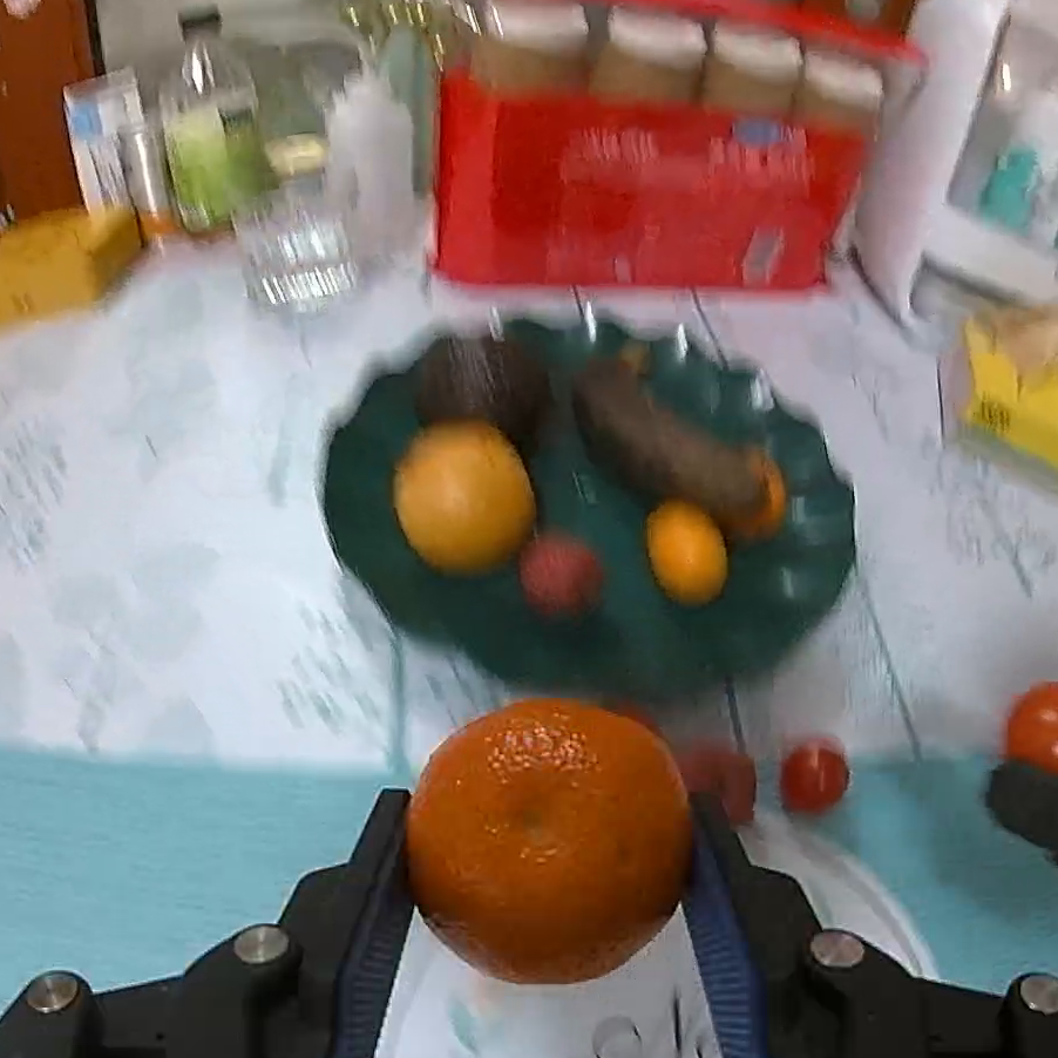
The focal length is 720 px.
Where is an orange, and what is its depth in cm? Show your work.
Location: (544, 821)
Edges: (406, 841), (690, 841)
Apparent size = 690 − 406 = 284 px
Real size ≈ 4.1 cm
Distance = focal length × real size / apparent size = 720 × 4.1 / 284 = 10.4 cm
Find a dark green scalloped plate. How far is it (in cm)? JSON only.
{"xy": [643, 646], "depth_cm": 27.6}
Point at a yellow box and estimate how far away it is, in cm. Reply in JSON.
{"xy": [1046, 414], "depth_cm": 33.9}
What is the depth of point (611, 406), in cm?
30.5
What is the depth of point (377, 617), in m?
0.284
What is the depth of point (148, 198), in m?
0.435
